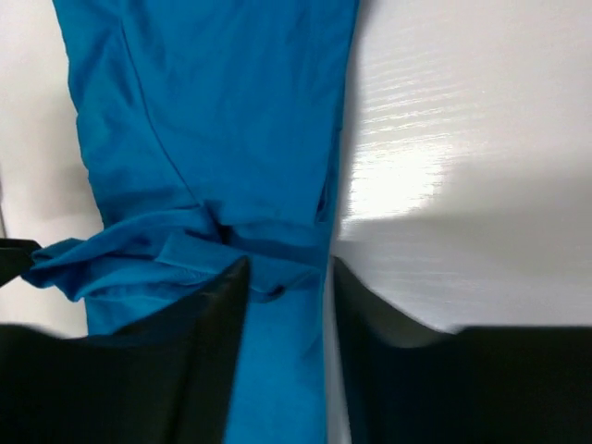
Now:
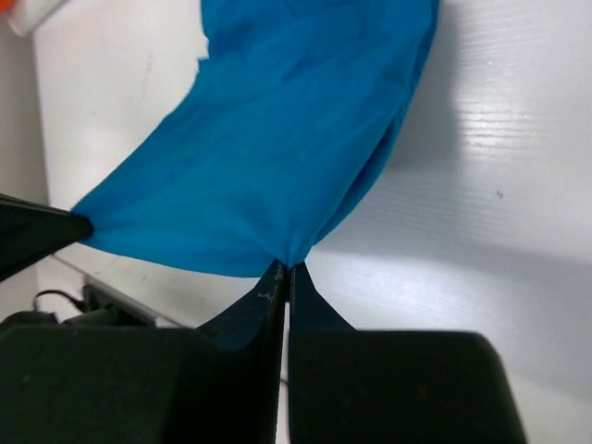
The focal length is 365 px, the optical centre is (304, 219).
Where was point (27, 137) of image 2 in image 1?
out of view
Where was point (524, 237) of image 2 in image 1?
out of view
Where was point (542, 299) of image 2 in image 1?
out of view
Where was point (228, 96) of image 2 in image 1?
out of view
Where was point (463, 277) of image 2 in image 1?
out of view
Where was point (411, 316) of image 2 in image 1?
out of view
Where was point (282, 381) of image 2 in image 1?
on the gripper
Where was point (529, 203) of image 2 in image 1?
out of view
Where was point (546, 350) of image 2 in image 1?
out of view
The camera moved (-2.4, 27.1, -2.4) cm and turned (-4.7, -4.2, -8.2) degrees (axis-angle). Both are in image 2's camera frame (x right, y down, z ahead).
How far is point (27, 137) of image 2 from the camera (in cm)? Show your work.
Same point in image 1: out of view, so can't triangulate
Depth by eye ≈ 62.2 cm
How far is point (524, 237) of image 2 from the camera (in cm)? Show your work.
Same point in image 1: out of view, so can't triangulate
Depth by eye ≈ 20.8 cm
